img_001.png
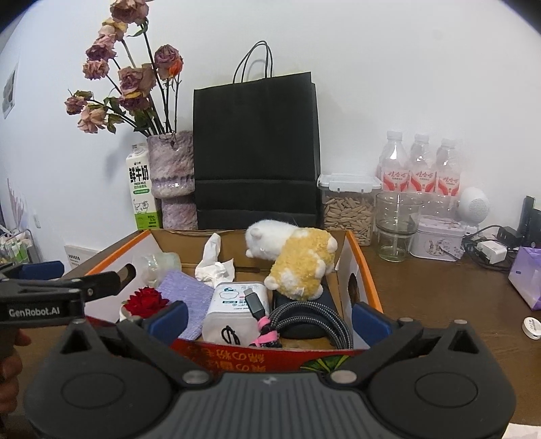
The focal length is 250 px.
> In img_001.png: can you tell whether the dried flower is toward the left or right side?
left
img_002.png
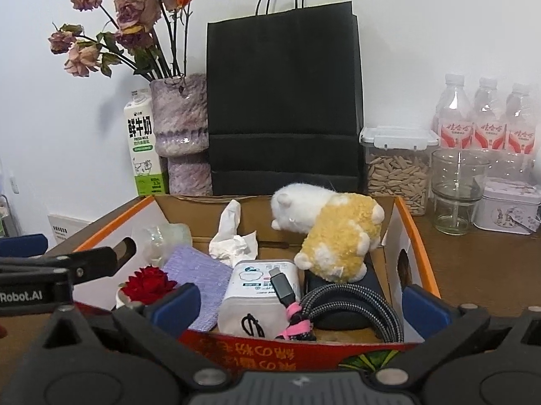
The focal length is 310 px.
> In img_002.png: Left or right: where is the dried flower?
left
